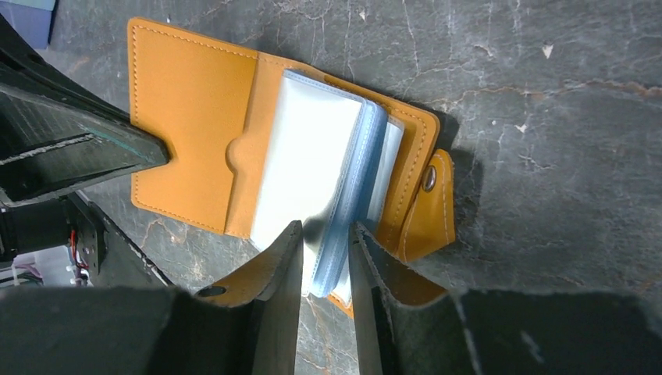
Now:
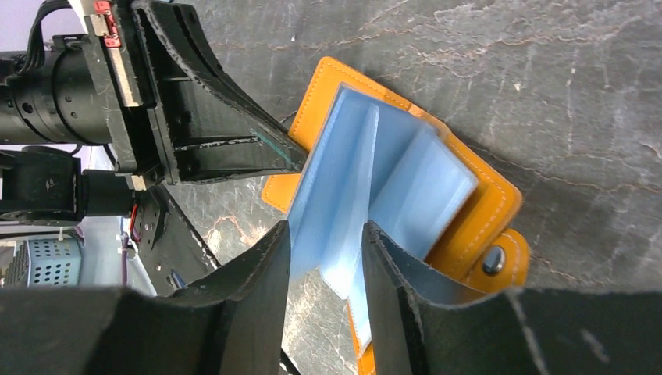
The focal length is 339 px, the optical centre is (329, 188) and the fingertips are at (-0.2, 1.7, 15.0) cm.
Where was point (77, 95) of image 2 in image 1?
out of view
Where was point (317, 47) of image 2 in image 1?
[190, 23]
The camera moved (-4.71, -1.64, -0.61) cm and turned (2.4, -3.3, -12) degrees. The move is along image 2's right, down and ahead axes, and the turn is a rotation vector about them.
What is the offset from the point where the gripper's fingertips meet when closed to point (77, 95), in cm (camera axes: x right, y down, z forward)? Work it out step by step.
In image 1: out of view, so can't triangulate
Depth by eye ≈ 18.4 cm
Right of the camera = (x − centre x) × depth ÷ focal length = (77 − 329) × 18.4 ÷ 339 = -13.7 cm
Down from the camera = (y − centre y) × depth ÷ focal length = (95 − 188) × 18.4 ÷ 339 = -5.0 cm
Offset = (right, down, depth) − fingertips = (-13.7, -5.0, 18.4) − (-0.2, 1.7, 15.0) = (-13.5, -6.7, 3.4) cm
Would the fingertips close on that exact spot? no
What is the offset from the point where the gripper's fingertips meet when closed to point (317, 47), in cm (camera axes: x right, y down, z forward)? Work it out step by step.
In image 1: (190, 23)
Lens distortion: small
Without the rotation = (190, 23) rotated by (-2.4, 3.3, 12) degrees = (249, 21)
Parallax in x = 249 − 317 = -68 px
Pixels from centre = 249 − 329 = -80 px
Depth = (focal length × move right − pixels from centre × move ahead) ÷ parallax = (339 × (-4.71) − (-80) × (-0.61)) ÷ (-68) = (-1596.69 − 48.8) ÷ (-68) = -1645.49 ÷ (-68) = 24.2 cm
Right of the camera = (x − centre x) × depth ÷ focal length = (317 − 329) × 24.2 ÷ 339 = -0.9 cm
Down from the camera = (y − centre y) × depth ÷ focal length = (47 − 188) × 24.2 ÷ 339 = -10.1 cm
Offset = (right, down, depth) − fingertips = (-0.9, -10.1, 24.2) − (-0.2, 1.7, 15.0) = (-0.7, -11.8, 9.2) cm
Would the fingertips close on that exact spot? no
